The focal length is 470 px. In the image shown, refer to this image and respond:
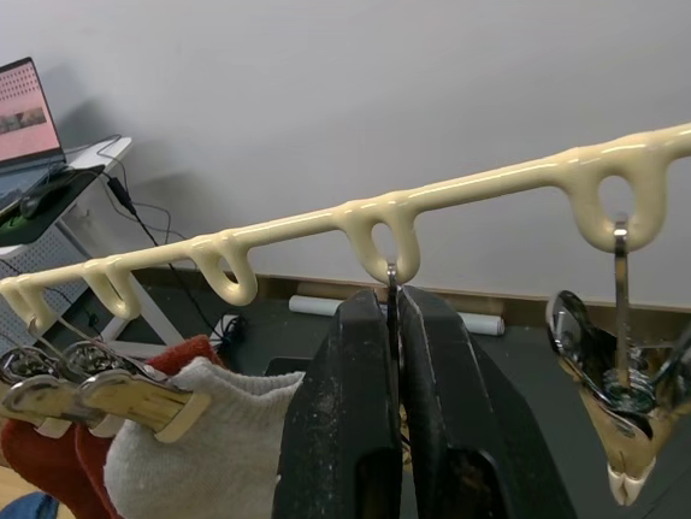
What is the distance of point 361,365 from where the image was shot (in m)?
0.072

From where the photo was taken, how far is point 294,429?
0.065 m

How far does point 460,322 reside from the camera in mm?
82

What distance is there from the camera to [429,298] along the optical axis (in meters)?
0.093

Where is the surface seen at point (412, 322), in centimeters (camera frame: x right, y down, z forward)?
(1.2, 1.1, 8.6)

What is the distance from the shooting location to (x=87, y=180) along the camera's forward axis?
0.966 m

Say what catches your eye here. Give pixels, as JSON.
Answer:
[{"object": "hanger clip", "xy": [391, 296]}]

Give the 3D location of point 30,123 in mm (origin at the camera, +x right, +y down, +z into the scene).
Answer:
(-720, -311, 1061)

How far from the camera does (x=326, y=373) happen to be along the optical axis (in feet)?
0.236

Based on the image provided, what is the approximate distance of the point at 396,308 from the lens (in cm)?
10.4

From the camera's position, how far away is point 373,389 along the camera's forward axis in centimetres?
6.7
